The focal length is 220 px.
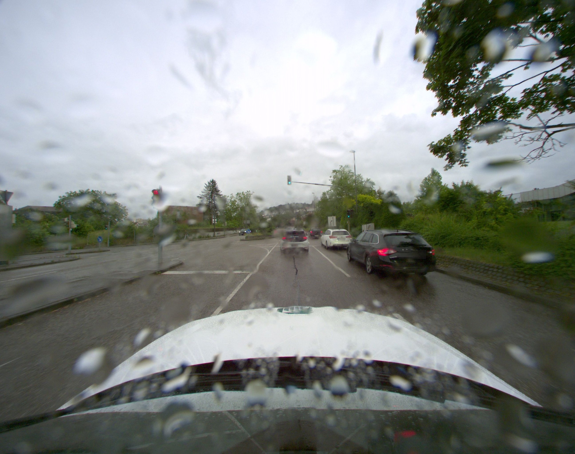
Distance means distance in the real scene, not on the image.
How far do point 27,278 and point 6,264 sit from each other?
579 centimetres

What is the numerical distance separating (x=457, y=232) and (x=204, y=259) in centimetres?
1267

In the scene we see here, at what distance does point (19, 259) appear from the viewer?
11.6 m

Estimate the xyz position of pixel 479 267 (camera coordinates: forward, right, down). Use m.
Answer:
(6.50, 5.67, 1.25)

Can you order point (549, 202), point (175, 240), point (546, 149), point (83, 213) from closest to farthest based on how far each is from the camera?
point (549, 202)
point (546, 149)
point (175, 240)
point (83, 213)

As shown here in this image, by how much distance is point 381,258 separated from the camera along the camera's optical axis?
615 centimetres

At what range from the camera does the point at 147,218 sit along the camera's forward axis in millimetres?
34054

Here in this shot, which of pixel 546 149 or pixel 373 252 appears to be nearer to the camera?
pixel 373 252

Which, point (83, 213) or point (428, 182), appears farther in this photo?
point (83, 213)

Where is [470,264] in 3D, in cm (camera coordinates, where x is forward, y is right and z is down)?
(682, 568, 121)

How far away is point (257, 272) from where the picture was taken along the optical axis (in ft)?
25.0

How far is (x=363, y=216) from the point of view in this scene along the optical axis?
75.0 ft

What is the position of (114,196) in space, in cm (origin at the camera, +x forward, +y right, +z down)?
(6753, -5547, -891)

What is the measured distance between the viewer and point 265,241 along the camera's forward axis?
78.8 ft

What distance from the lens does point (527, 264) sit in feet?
17.0

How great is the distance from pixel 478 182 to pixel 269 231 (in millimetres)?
26270

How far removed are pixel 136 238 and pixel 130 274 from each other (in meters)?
29.7

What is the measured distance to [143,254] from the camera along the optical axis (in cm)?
1524

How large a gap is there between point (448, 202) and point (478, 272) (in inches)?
466

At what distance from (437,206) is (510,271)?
42.1ft

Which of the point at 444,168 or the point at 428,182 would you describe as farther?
the point at 428,182

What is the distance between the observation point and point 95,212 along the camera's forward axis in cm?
5916

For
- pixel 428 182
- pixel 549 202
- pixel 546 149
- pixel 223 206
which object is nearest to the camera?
pixel 549 202
